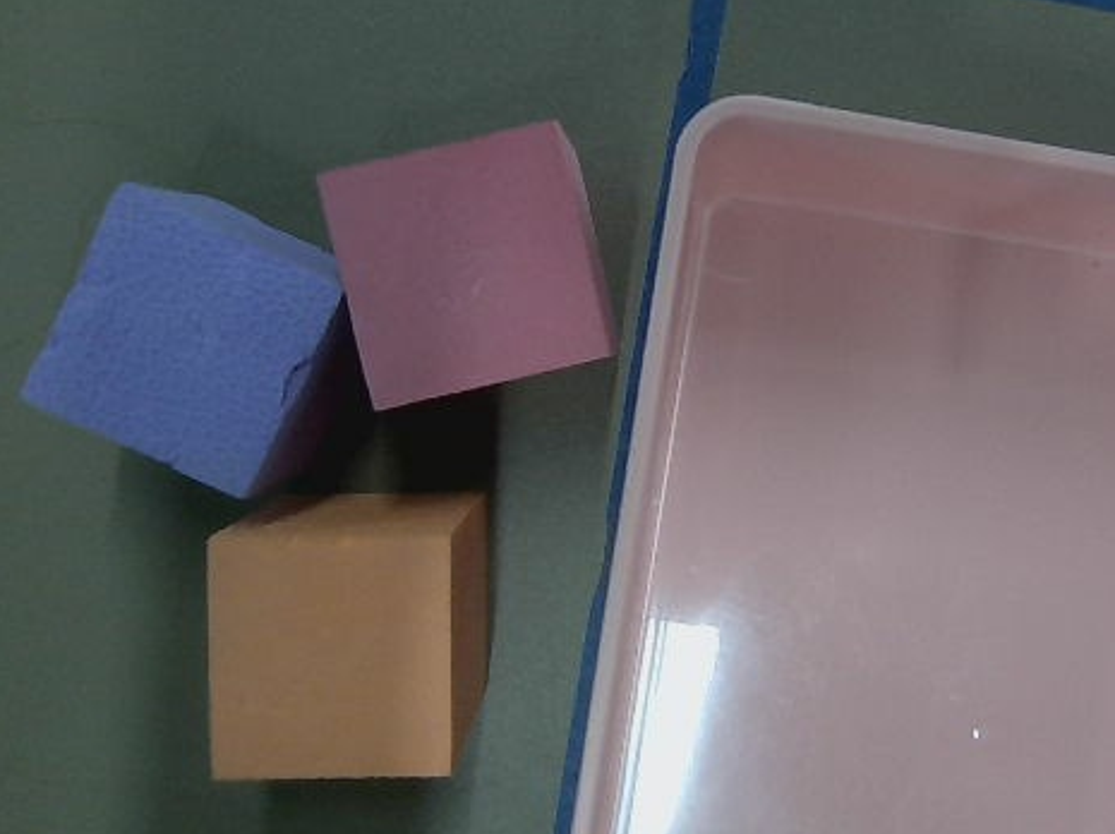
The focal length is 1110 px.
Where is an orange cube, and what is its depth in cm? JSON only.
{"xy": [348, 633], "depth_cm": 26.9}
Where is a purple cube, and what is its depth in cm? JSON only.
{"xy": [183, 336], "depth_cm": 26.2}
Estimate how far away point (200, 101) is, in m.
0.314
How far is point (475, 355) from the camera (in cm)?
26.7
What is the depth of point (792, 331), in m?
0.327
